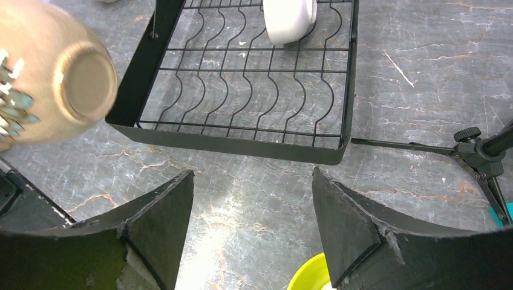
the lime green bowl at (316, 267) lateral side - Right.
left or right the black dish rack at (223, 93) - Left.
